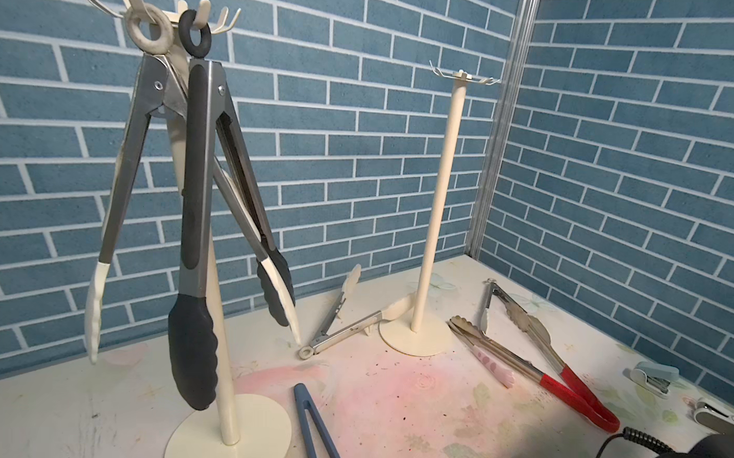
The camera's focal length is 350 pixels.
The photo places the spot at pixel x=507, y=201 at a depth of 945 millimeters.
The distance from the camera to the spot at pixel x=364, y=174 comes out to 763 millimeters.
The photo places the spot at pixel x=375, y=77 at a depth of 698 millimeters.
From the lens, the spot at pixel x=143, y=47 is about 241 millimeters away.
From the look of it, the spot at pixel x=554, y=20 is 796 millimeters from the camera.
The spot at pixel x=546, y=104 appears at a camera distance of 830 millimeters.
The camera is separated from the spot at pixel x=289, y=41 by 599 millimeters.
